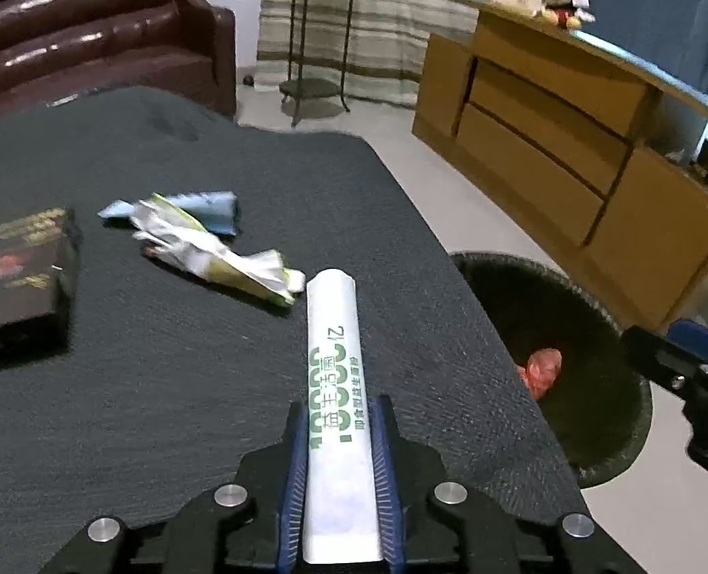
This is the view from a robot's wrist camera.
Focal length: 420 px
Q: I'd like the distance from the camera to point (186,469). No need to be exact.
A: approx. 12 centimeters
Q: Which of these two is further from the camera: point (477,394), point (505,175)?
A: point (505,175)
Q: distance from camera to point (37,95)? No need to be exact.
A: approx. 117 centimeters
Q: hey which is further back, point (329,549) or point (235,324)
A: point (235,324)
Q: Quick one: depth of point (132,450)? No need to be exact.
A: approx. 12 centimeters
